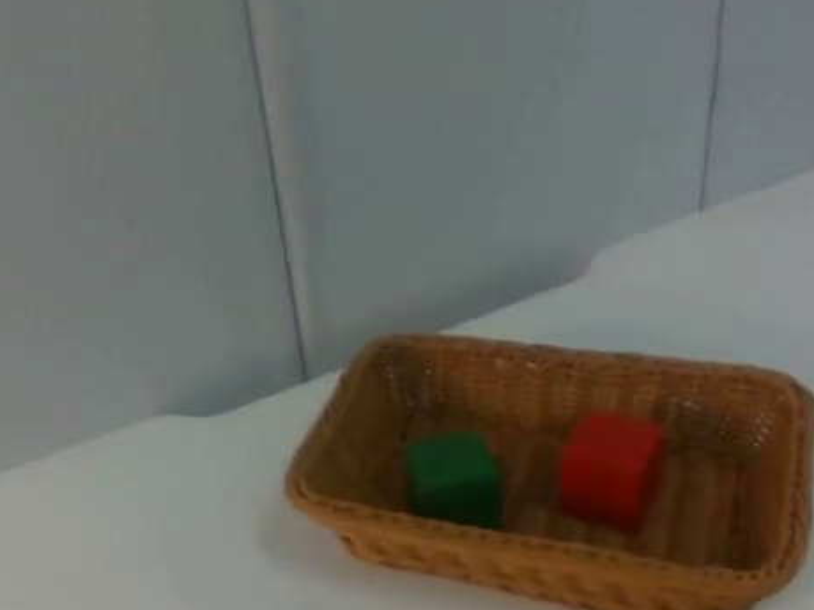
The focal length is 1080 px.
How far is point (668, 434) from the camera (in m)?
0.719
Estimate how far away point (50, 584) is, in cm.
71.6
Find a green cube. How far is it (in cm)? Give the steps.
Position in the image: (453, 469)
Edges: (409, 480), (501, 480)
Size in pixels = 501 - 409 = 92 px
Actual size: about 5.5 cm
Depth = focal length * actual size / size in pixels = 1080 * 5.5 / 92 = 64.6 cm
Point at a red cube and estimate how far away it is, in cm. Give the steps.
Position in the image: (611, 460)
Edges: (595, 523), (624, 417)
Size in pixels = sqrt((624 - 595)^2 + (523 - 417)^2) = 110 px
Actual size: about 6.8 cm
Depth = focal length * actual size / size in pixels = 1080 * 6.8 / 110 = 66.8 cm
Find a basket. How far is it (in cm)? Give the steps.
Position in the image: (717, 545)
Edges: (296, 453), (809, 506)
Size in pixels = sqrt((809 - 296)^2 + (506 - 453)^2) = 516 px
Actual size: about 29.3 cm
Depth = focal length * actual size / size in pixels = 1080 * 29.3 / 516 = 61.3 cm
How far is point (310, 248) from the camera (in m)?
0.826
